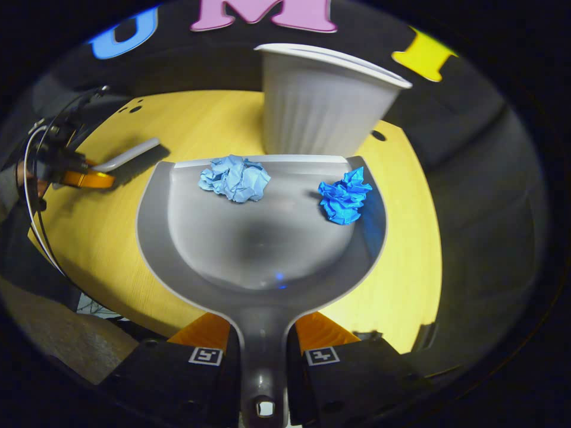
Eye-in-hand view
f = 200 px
[request] What's the distance from my viewpoint to the grey dustpan at column 259, row 238?
[reply] About 6.4 inches.
[request] In this photo, does the white ribbed garbage bin at column 322, row 107 lie less than 10 inches from the point the shot was taken from?
[reply] Yes.
[request] is the spot at pixel column 322, row 109 closer than 14 inches to the camera
[reply] Yes.
[request] So how far is the white ribbed garbage bin at column 322, row 107 from the pale blue paper wad at column 235, row 178?
[reply] Around 5.0 inches.
[request] Compute the norm of the vector from the darker blue wad at column 345, row 195 to the spot at pixel column 322, row 109.
[reply] I get 4.3 inches.
